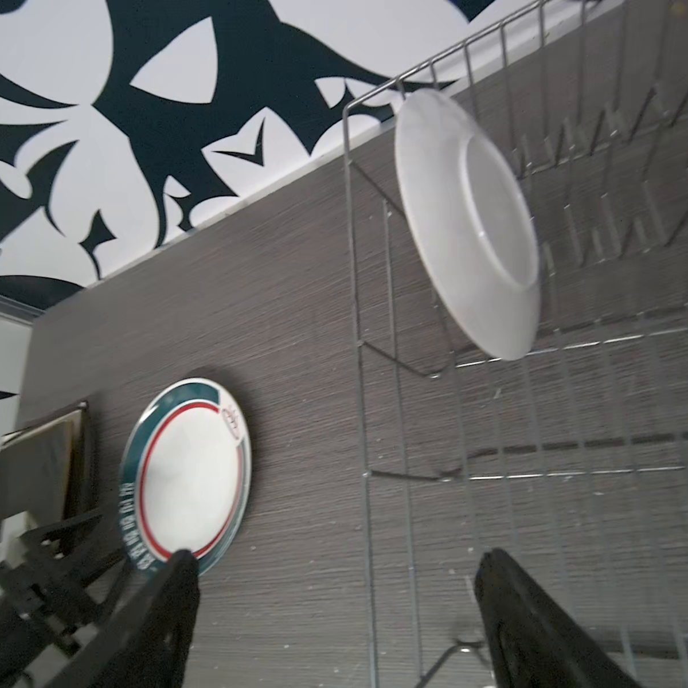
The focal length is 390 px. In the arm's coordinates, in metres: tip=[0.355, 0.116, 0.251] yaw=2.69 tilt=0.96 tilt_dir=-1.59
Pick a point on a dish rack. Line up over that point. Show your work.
Dish rack: pixel (680, 462)
Going straight down, the gripper lands at: (501, 526)
Error right in the picture ≈ 0.114 m
Error up in the picture ≈ 0.037 m
Picture right, in the arm's axes = (cos(yaw), sin(yaw)) = (cos(2.69), sin(2.69)) = (-0.900, 0.436)
Picture up, in the arm's axes = (-sin(yaw), cos(yaw)) = (-0.436, -0.900)
Move = error right × picture right + error up × picture up = 0.114 × (-0.900, 0.436) + 0.037 × (-0.436, -0.900) = (-0.119, 0.016) m
New position = tip + move = (0.355, 0.116) + (-0.119, 0.016) = (0.236, 0.132) m
Distance to move = √((-0.119)² + 0.016²) = 0.120 m
Lined up to begin with (within 0.02 m)? 0.120 ≥ 0.02, so no
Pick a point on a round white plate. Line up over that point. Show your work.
Round white plate: pixel (470, 221)
Going straight down, the gripper lands at: (501, 526)
Error right in the picture ≈ 0.029 m, ignoring height (the point only appears left of the landing spot because of the viewpoint)
Error up in the picture ≈ 0.152 m
Picture right, in the arm's axes = (cos(yaw), sin(yaw)) = (cos(2.69), sin(2.69)) = (-0.900, 0.436)
Picture up, in the arm's axes = (-sin(yaw), cos(yaw)) = (-0.436, -0.900)
Move = error right × picture right + error up × picture up = 0.029 × (-0.900, 0.436) + 0.152 × (-0.436, -0.900) = (-0.092, -0.124) m
New position = tip + move = (0.355, 0.116) + (-0.092, -0.124) = (0.263, -0.008) m
Distance to move = √((-0.092)² + (-0.124)²) = 0.154 m
Lined up to begin with (within 0.02 m)? 0.154 ≥ 0.02, so no
